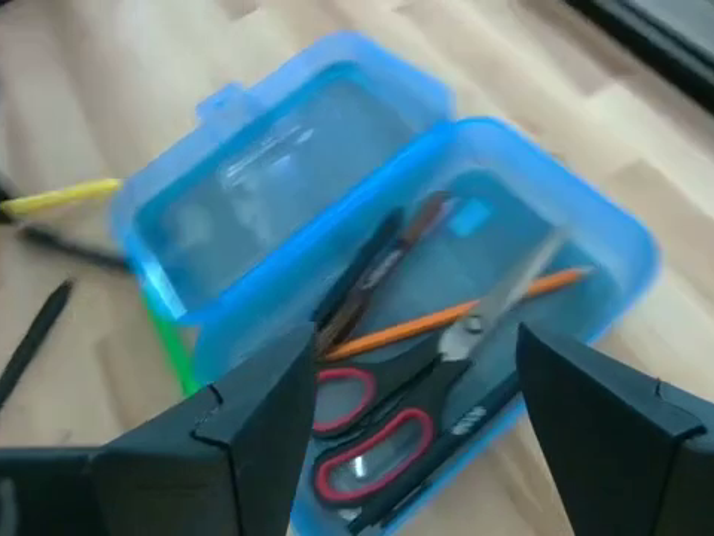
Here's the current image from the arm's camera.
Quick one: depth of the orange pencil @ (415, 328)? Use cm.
It's 26.2 cm away.
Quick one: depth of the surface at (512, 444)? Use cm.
It's 23.8 cm away.
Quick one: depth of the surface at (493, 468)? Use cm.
It's 23.6 cm away.
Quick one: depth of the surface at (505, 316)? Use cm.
It's 25.8 cm away.
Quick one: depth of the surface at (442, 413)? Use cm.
It's 24.8 cm away.
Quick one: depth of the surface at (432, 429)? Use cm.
It's 24.2 cm away.
